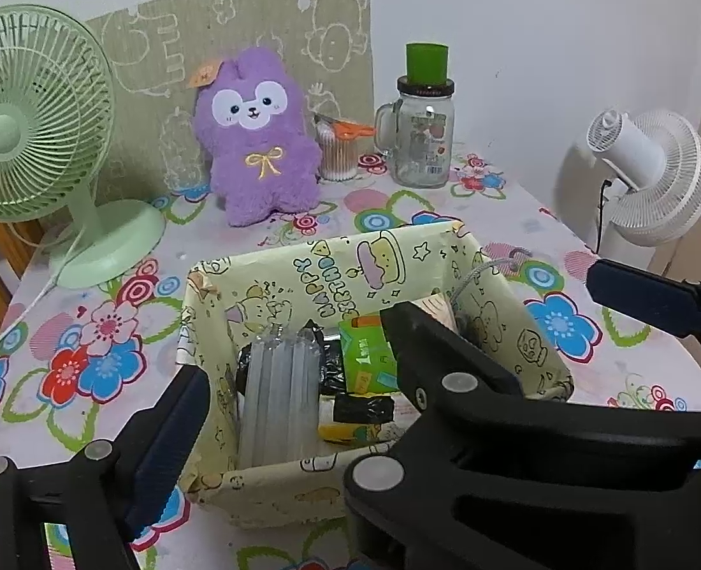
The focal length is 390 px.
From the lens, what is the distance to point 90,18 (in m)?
0.330

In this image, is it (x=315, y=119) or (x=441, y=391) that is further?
(x=315, y=119)

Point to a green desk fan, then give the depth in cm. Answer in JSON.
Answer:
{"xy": [11, 120], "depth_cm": 20.9}

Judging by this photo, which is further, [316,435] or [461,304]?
[461,304]

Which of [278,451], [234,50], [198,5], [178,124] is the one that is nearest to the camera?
[278,451]

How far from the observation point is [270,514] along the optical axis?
17.0 cm

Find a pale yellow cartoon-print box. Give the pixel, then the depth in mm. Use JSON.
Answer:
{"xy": [330, 267], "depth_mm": 268}

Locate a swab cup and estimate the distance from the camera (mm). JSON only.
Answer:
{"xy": [336, 152], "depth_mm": 496}

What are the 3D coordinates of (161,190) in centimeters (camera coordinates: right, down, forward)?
(-28.2, -14.0, 52.6)

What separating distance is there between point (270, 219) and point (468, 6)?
17.63 inches

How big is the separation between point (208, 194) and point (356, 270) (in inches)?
13.38

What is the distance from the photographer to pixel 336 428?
0.675 ft

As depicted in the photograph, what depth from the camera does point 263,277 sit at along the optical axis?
25.8 centimetres

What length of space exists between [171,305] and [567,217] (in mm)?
879

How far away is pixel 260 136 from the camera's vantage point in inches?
16.22

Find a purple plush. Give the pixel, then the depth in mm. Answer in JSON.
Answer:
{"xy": [260, 146], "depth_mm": 414}

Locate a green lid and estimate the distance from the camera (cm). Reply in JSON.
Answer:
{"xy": [427, 64], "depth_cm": 40.1}

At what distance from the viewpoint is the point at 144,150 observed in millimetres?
478

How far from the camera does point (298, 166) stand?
0.440m

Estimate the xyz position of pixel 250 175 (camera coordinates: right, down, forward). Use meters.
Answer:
(-0.112, -0.123, 0.420)

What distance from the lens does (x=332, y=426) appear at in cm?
20.6

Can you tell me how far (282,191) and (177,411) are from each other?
0.380 metres
